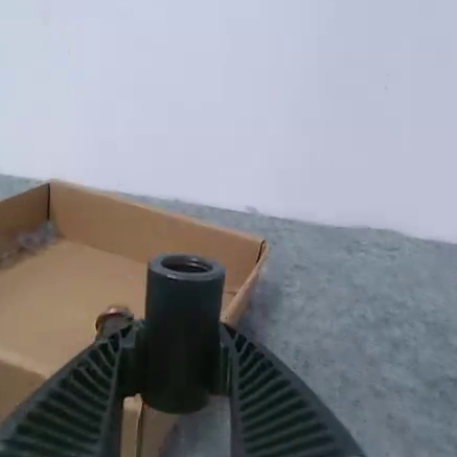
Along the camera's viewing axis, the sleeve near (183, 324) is 4.5 inches out.
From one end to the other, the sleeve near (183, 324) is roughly 1.6 inches.
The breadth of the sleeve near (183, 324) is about 0.8 inches.
